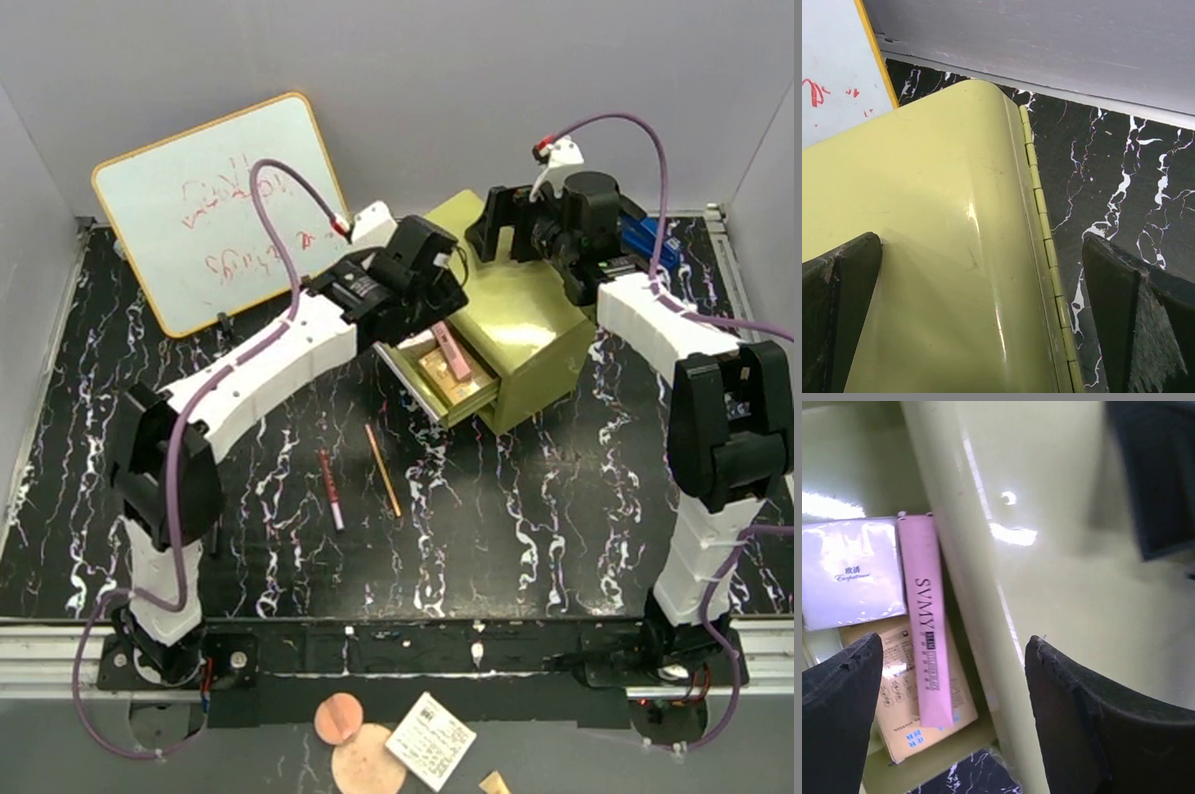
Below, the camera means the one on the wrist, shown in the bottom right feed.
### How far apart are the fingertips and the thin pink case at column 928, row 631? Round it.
5 centimeters from the fingertips.

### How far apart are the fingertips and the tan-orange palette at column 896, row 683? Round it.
9 centimeters from the fingertips.

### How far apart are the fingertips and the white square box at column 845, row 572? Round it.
7 centimeters from the fingertips.

